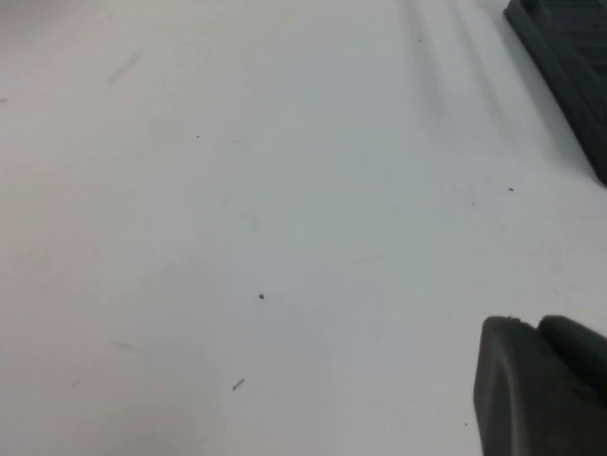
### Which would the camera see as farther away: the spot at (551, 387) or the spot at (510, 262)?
the spot at (510, 262)

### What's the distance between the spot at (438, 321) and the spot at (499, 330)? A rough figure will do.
around 13 cm

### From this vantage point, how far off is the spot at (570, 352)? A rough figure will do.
around 10 cm

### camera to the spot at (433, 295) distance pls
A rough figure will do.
around 25 cm

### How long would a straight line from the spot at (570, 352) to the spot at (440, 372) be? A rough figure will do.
around 13 cm

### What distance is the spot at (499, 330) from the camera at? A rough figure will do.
around 11 cm

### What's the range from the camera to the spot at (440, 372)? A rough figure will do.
around 22 cm

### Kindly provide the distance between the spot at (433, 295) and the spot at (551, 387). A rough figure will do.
around 17 cm

